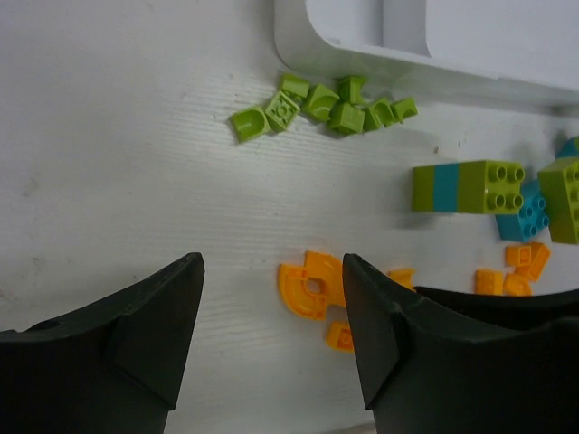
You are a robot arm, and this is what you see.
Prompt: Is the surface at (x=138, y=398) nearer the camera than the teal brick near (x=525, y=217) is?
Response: Yep

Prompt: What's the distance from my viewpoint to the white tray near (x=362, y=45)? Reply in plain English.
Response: Depth: 17.8 centimetres.

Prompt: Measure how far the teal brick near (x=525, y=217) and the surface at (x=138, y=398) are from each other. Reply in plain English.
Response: Roughly 29.0 centimetres in a straight line.

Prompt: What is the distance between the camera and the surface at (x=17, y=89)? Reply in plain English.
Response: 15.7 centimetres, roughly.

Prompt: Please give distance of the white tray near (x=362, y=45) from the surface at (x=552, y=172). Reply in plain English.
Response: Around 19.5 centimetres, point to point.

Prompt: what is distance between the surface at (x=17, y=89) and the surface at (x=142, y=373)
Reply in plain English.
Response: 14.7 centimetres

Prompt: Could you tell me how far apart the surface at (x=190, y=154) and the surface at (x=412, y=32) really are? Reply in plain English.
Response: Straight line: 14.7 centimetres.

